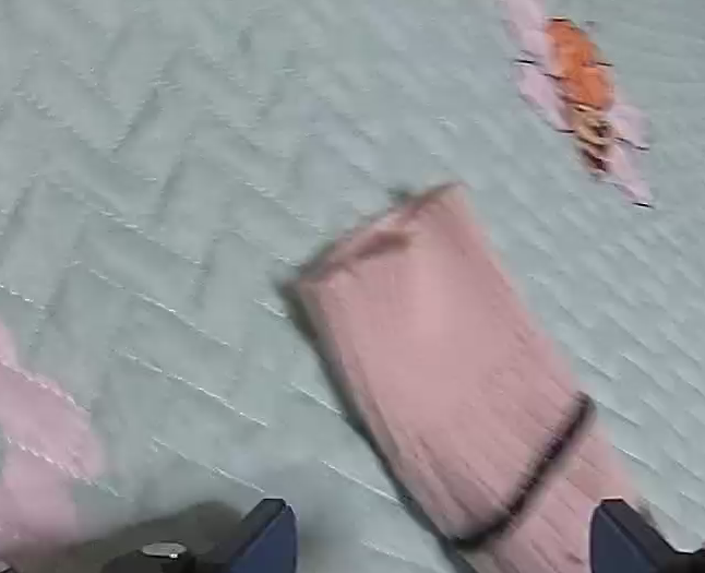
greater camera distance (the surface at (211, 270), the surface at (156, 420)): the surface at (211, 270)
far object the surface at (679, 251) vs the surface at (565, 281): the surface at (679, 251)
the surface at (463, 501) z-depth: 215mm
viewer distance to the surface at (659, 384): 350mm
